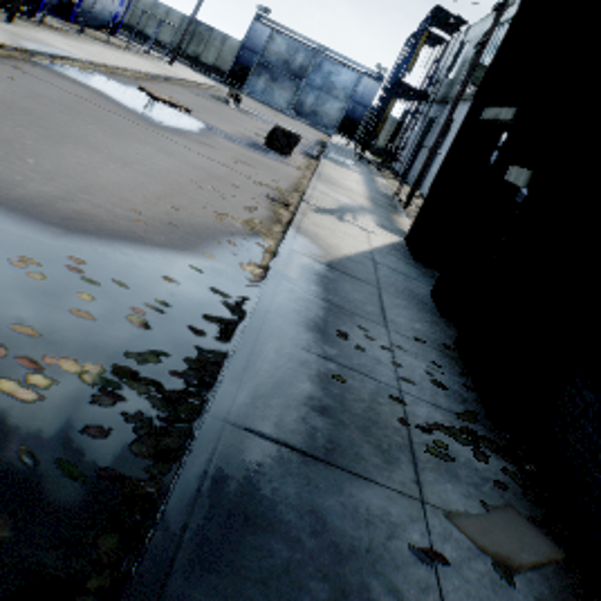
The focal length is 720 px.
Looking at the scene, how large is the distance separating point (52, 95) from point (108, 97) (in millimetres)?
3500

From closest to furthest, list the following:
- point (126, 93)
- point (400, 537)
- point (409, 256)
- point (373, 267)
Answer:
point (400, 537), point (373, 267), point (409, 256), point (126, 93)

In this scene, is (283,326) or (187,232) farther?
(187,232)

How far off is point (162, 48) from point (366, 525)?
58926 millimetres

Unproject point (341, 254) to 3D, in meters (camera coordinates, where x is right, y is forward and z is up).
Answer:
(0.67, 11.29, 0.74)

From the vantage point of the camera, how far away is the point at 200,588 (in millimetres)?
3348

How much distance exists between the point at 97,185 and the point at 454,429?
5.77 metres

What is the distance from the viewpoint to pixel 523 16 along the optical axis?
1342 centimetres

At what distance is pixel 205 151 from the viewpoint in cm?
1673

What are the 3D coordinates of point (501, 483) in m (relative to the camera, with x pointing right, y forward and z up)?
(1.54, 5.58, -1.36)

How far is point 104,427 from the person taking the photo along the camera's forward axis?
15.0ft

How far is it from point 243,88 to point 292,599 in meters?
58.1

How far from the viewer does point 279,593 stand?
351 cm

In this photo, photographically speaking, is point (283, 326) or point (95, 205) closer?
point (283, 326)

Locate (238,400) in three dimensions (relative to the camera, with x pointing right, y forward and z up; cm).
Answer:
(-37, 510, -62)

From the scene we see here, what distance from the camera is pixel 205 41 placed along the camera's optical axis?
189 ft

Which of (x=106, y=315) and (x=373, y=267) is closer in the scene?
(x=106, y=315)

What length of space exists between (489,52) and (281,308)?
88.8 ft

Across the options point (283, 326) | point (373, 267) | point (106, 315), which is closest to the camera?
point (106, 315)

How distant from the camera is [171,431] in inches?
188

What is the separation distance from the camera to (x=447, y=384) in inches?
290

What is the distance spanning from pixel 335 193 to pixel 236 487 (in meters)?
14.8

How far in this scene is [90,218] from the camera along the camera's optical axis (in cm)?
820
